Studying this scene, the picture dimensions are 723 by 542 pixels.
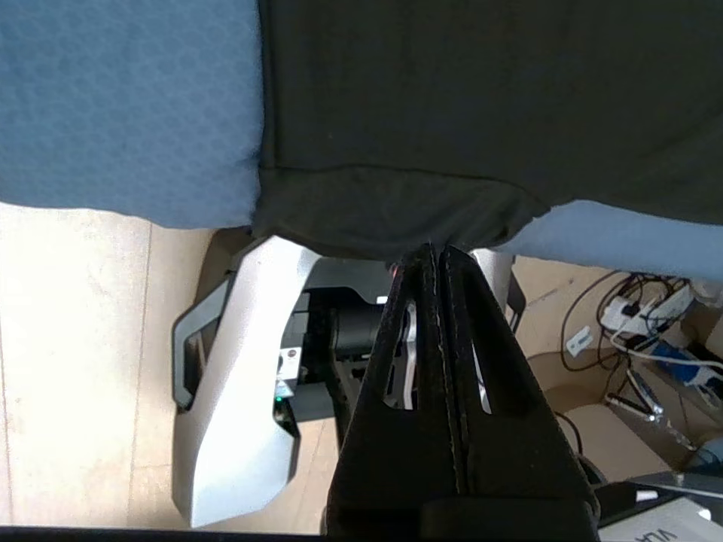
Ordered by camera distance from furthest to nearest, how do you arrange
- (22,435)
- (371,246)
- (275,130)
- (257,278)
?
(22,435) > (257,278) > (371,246) > (275,130)

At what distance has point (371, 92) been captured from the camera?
211mm

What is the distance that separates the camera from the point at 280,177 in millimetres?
225

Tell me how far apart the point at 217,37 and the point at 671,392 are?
150.3cm

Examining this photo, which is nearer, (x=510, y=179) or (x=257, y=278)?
(x=510, y=179)

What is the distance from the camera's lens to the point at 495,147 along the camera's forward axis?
0.249 meters

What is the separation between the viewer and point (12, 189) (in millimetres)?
249

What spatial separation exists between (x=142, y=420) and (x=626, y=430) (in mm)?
1133

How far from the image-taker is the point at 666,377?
134.6cm

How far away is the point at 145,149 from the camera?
21.9cm

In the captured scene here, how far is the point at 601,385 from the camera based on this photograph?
1.361 m

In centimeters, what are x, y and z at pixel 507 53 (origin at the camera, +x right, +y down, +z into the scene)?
(6.7, -9.9, 22.0)

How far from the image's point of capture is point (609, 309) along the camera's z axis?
3.969 ft

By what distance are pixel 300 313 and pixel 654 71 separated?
534 mm

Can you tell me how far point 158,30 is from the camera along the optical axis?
187mm

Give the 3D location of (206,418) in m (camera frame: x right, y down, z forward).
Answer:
(-0.212, 0.204, 0.691)

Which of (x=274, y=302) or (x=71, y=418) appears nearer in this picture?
(x=274, y=302)

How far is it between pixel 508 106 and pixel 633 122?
0.258 ft

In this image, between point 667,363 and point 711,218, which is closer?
point 711,218

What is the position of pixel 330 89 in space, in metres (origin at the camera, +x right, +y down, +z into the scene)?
(-0.012, -0.075, 0.206)

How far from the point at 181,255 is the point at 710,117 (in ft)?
2.369

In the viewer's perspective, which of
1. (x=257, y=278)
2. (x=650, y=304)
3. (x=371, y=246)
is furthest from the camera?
(x=650, y=304)

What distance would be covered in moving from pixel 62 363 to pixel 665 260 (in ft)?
2.884
